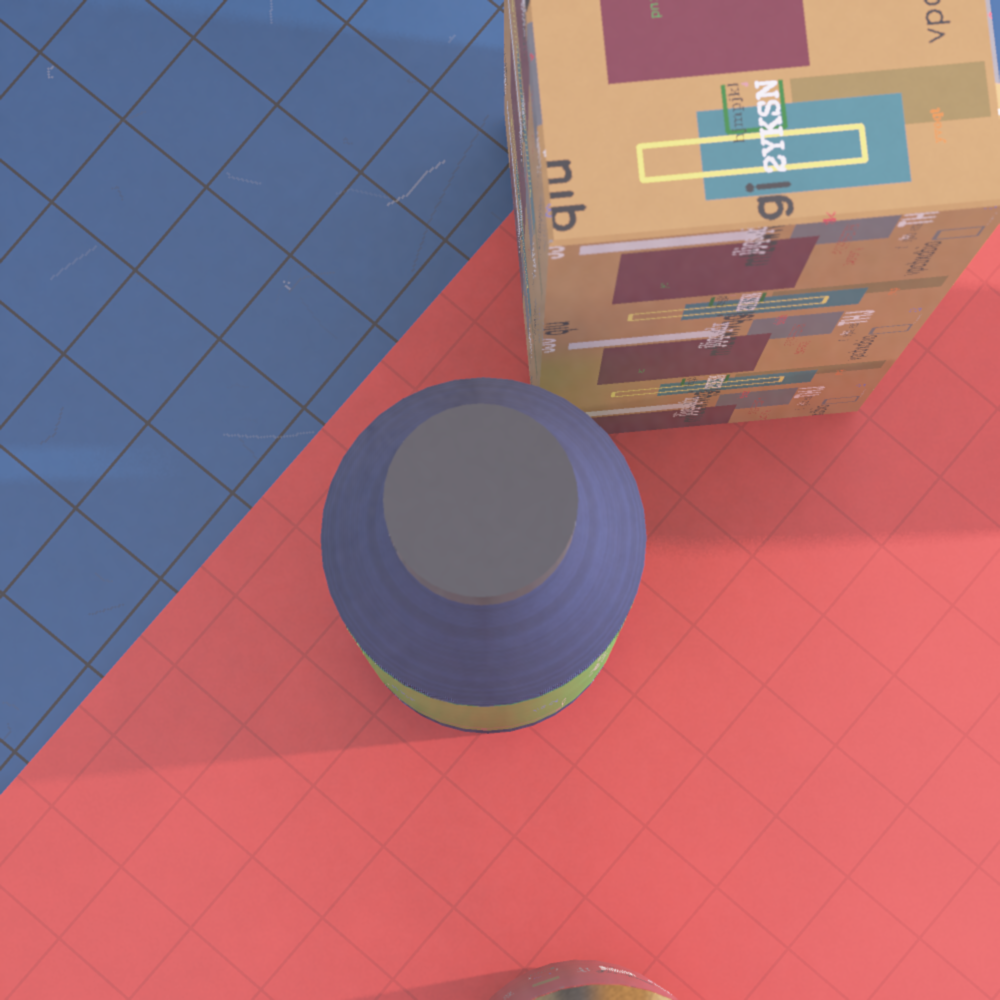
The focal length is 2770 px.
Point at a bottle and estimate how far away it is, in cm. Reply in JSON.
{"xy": [484, 551], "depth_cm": 42.3}
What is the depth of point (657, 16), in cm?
40.8
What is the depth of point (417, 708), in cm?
54.9
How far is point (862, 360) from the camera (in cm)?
52.5
